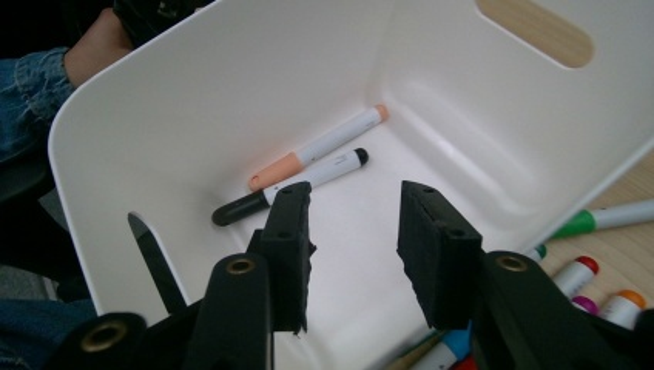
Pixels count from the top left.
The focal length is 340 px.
depth reading for the green-capped marker at pixel <605, 218> (cm) = 23
distance from camera to the black-capped marker at pixel <242, 208> (cm) = 26
point-to-point distance the black-capped marker at pixel <242, 208>–the green-capped marker at pixel <605, 218> (cm) = 26
the spot at <122, 124>/the orange-capped marker at pixel <321, 145> closer to camera = spot at <122, 124>
